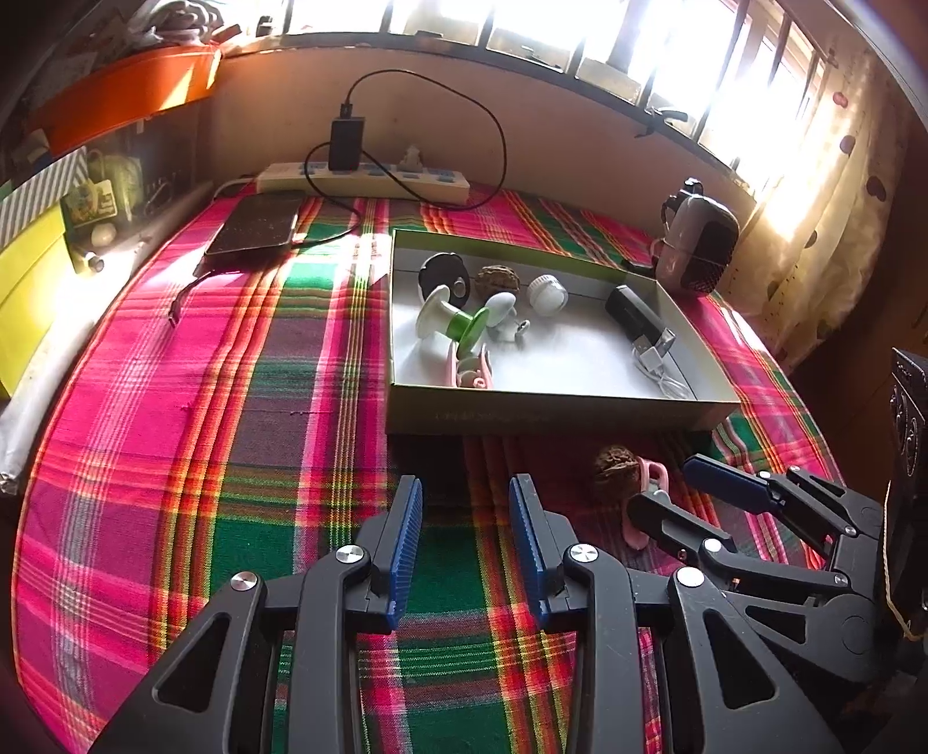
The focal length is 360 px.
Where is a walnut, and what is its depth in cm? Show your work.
Pixel: (494, 278)
Edge pixels: (474, 287), (517, 276)
Size in pixels = sqrt((517 - 474)^2 + (287 - 276)^2) = 44 px
Physical size: about 3.1 cm
Distance from the camera = focal length * physical size / size in pixels = 360 * 3.1 / 44 = 25.4 cm
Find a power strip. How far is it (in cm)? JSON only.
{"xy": [449, 187], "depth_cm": 37.1}
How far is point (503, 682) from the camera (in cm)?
10.5
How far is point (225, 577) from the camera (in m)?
0.10
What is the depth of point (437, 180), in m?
0.37
